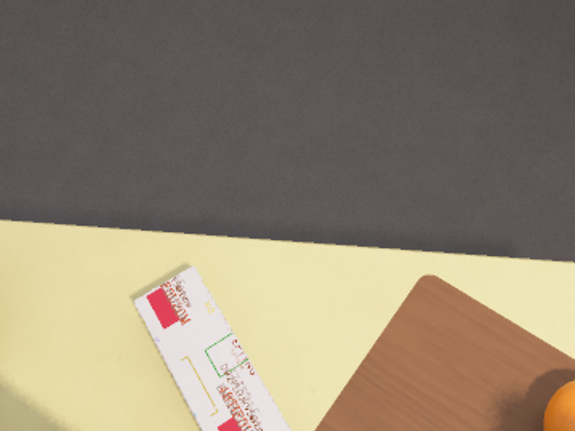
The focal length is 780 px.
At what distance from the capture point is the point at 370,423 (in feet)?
1.75

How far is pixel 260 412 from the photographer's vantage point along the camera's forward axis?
508 mm

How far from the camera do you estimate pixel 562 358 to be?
534 millimetres

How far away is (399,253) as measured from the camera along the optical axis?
1.924ft

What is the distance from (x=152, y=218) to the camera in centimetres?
171.4
